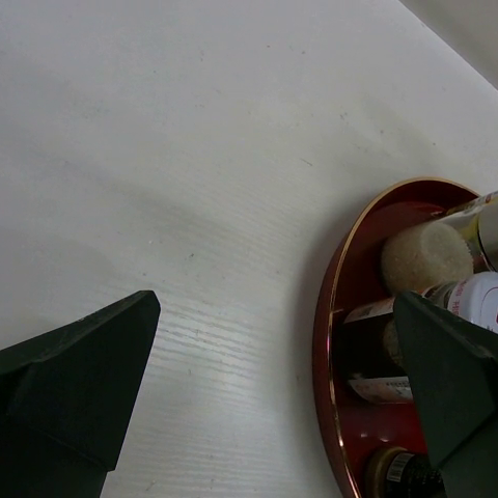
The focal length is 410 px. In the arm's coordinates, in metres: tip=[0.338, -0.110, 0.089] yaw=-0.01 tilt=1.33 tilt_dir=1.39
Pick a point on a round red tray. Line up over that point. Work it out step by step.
Round red tray: at (358, 427)
Going straight down, the gripper lands at: (193, 335)
Error right in the image: about 0.107 m
Error up in the image: about -0.045 m
Image right, in the arm's axes = (cos(yaw), sin(yaw)) = (cos(-0.01), sin(-0.01)) = (1.000, -0.010)
Image up, in the arm's axes = (-sin(yaw), cos(yaw)) = (0.010, 1.000)
Move = error right * image right + error up * image up = 0.107 * (1.000, -0.010) + (-0.045) * (0.010, 1.000) = (0.107, -0.046) m
Goal = tip + move = (0.338, -0.110) + (0.107, -0.046) = (0.445, -0.156) m
Length of the move = sqrt(0.107^2 + (-0.046)^2) = 0.116 m
Lined up already (within 0.02 m)? 0.116 >= 0.02, so no
